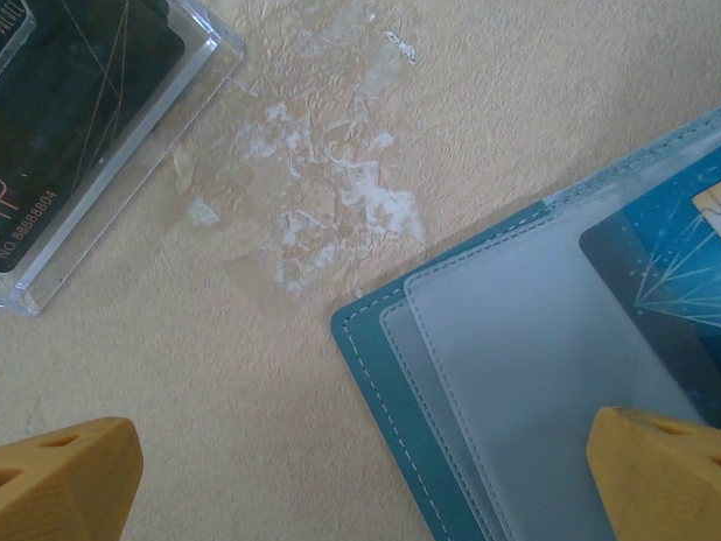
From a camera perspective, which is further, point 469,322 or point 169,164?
point 169,164

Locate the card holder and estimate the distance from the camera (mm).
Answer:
(513, 374), 104 mm

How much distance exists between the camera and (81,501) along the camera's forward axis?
0.077 m

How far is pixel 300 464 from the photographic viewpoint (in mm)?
117

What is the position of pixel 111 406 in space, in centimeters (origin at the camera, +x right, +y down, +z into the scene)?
(-7.3, 4.0, 13.1)

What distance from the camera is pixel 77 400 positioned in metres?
0.134

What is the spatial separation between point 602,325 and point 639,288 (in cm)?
1.1

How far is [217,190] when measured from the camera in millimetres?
128

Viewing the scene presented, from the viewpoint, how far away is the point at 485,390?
105 millimetres

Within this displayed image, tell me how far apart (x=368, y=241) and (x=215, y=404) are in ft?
0.199

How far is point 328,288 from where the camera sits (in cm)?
11.8

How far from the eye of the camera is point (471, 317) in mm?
106

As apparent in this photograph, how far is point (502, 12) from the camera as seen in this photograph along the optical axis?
0.370 ft

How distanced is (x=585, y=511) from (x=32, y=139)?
0.514 feet

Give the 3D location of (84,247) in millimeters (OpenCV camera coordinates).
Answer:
(-84, -7, 136)

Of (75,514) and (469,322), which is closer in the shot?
(75,514)

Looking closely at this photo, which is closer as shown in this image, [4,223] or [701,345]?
[701,345]

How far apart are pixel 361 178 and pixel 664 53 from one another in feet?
0.249
